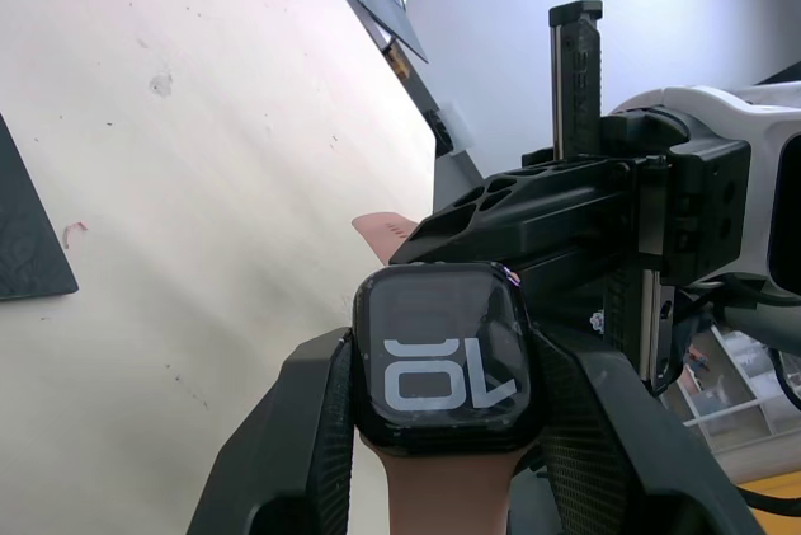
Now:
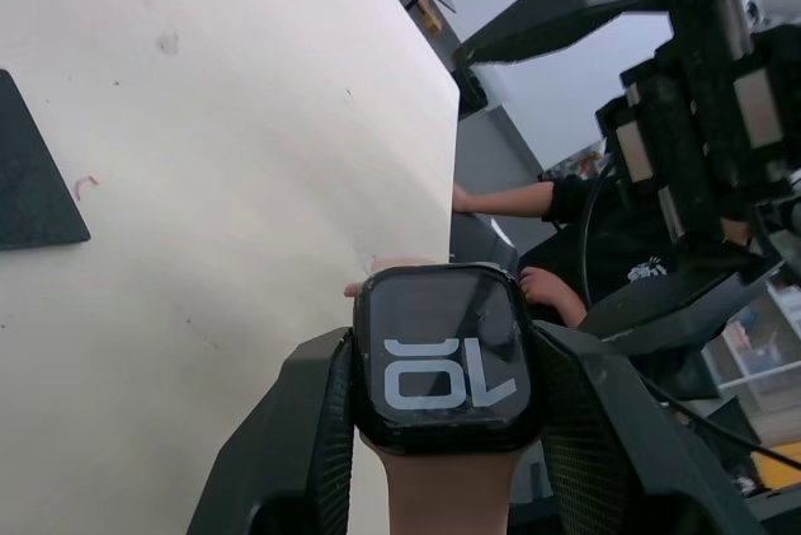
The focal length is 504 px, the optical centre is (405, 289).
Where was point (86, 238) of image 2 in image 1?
[74, 289]
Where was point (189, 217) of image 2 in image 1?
[181, 266]
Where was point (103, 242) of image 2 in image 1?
[91, 293]
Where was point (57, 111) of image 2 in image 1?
[48, 153]
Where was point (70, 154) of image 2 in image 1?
[59, 198]
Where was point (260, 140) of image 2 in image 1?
[252, 186]
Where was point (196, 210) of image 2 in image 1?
[187, 258]
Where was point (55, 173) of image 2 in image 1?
[43, 219]
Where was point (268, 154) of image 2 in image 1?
[259, 200]
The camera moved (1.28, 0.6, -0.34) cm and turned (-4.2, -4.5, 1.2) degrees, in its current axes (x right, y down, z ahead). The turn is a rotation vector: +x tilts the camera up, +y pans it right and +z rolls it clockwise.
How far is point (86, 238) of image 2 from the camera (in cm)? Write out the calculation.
Same point in image 1: (74, 289)
Lens distortion: small
Corrected for the turn = (74, 289) rotated by (4.2, 4.5, -1.2) degrees = (127, 259)
Shift in x = 127 - 86 = 41 px
Pixels from centre = 127 - 405 = -278 px
Depth = (focal length * move right - pixels from centre * move ahead) / shift = (504 * 1.28 - (-278) * (-0.34)) / 41 = (645.12 - 94.52) / 41 = 550.6 / 41 = 13.4 cm
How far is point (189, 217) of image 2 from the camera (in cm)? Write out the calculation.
Same point in image 1: (181, 266)
Lens distortion: small
Corrected for the turn = (181, 266) rotated by (4.2, 4.5, -1.2) degrees = (225, 234)
Shift in x = 225 - 189 = 36 px
Pixels from centre = 225 - 405 = -180 px
Depth = (focal length * move right - pixels from centre * move ahead) / shift = (504 * 1.28 - (-180) * (-0.34)) / 36 = (645.12 - 61.2) / 36 = 583.92 / 36 = 16.2 cm
